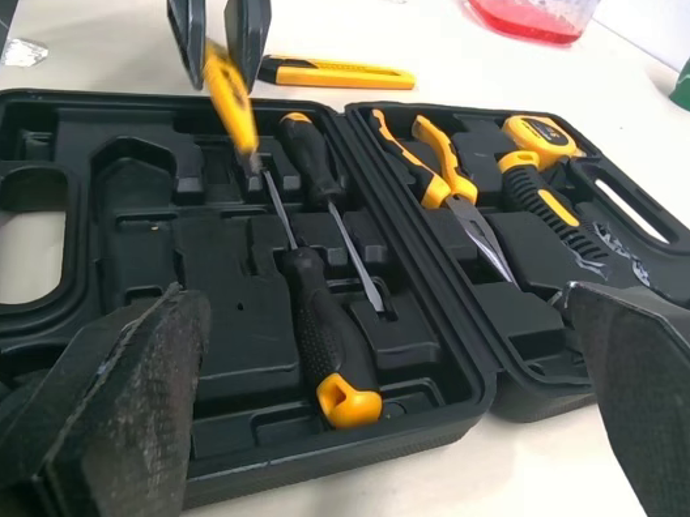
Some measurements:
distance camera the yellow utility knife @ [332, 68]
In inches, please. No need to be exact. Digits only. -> 17
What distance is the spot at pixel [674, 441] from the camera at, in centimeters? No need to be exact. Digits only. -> 7
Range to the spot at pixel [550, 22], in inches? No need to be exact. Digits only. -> 26
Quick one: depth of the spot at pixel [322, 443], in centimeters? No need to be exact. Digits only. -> 16
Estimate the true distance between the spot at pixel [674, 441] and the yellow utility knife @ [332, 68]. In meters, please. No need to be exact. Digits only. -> 0.40
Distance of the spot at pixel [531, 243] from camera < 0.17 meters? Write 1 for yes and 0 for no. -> 0
